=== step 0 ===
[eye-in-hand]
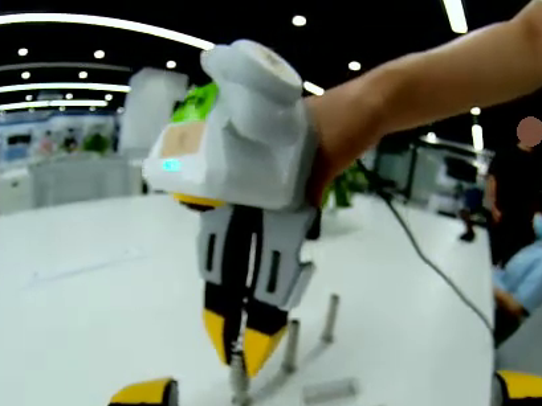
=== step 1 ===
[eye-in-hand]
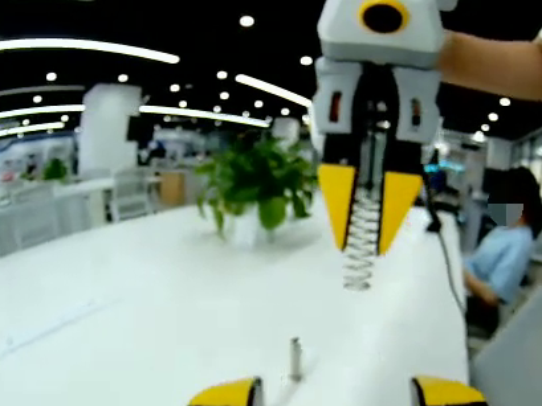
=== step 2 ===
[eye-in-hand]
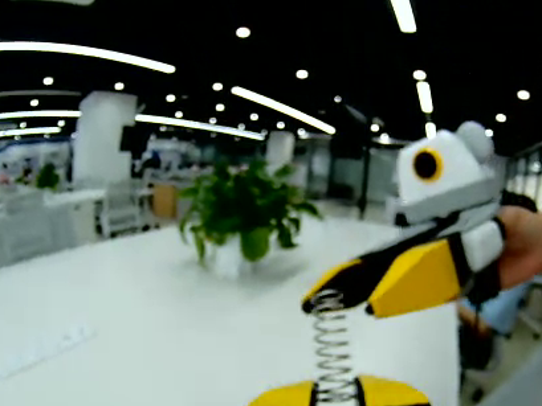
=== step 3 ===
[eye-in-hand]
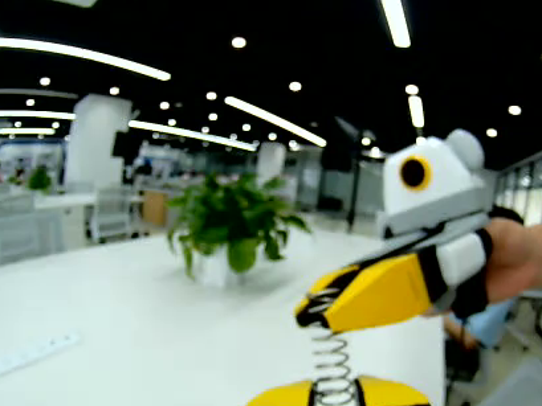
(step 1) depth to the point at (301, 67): 463.0 centimeters.
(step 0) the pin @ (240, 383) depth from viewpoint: 18.5 centimeters.
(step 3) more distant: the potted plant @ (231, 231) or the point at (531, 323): The point at (531, 323).
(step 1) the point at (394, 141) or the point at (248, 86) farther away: The point at (248, 86).
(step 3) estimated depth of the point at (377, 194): 521.6 centimeters.
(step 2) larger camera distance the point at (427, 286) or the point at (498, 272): The point at (498, 272).
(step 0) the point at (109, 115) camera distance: 468.9 centimeters.
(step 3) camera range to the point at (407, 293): 10.3 centimeters.
